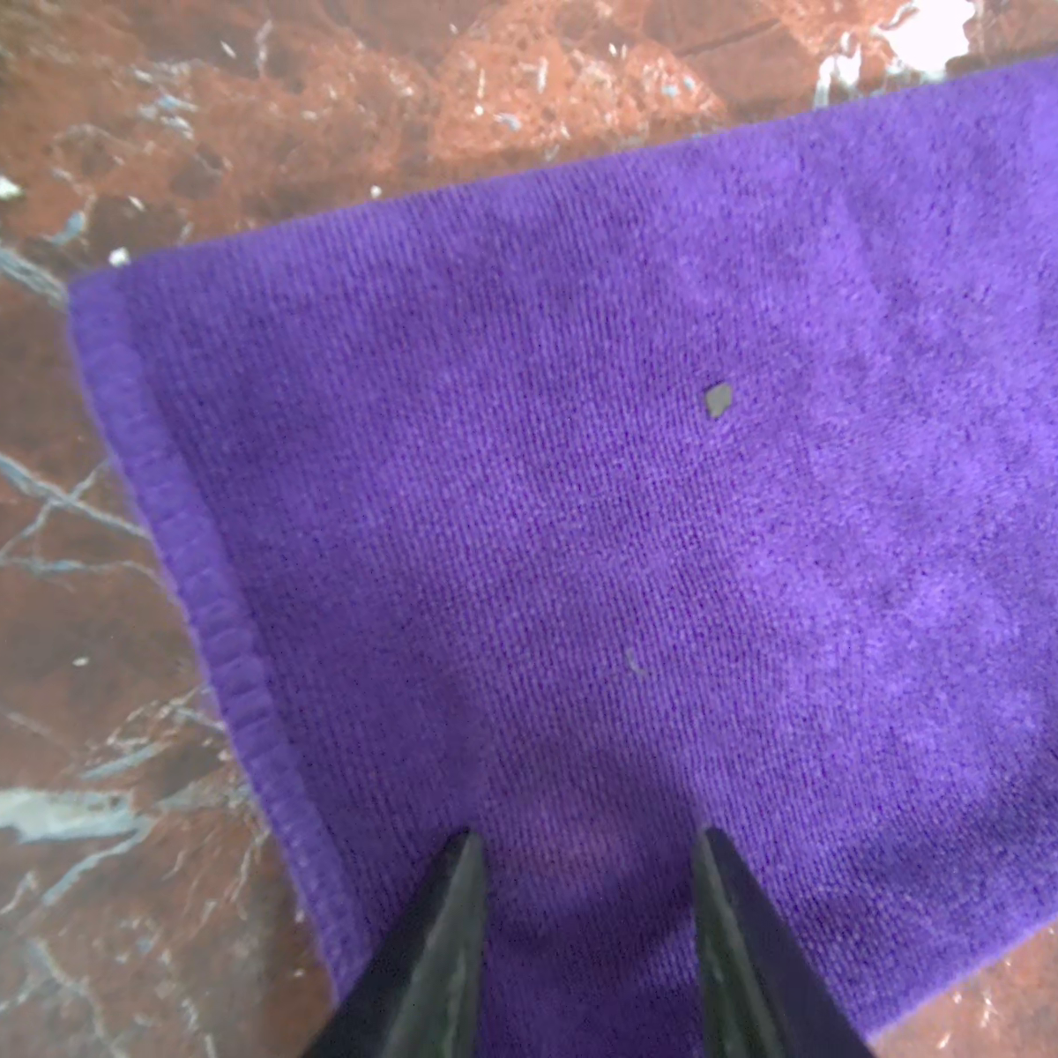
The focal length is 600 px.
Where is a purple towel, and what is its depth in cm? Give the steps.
Pixel: (939, 619)
Endpoints: (746, 128), (937, 988)
Apparent span = sqrt((937 - 746)^2 + (988 - 128)^2) = 881 px
Physical span ≈ 15.0 cm
Depth = focal length * physical span / apparent span = 600 * 15.0 / 881 = 10.2 cm
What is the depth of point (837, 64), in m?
0.114
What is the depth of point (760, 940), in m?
0.069
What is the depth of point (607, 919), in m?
0.099
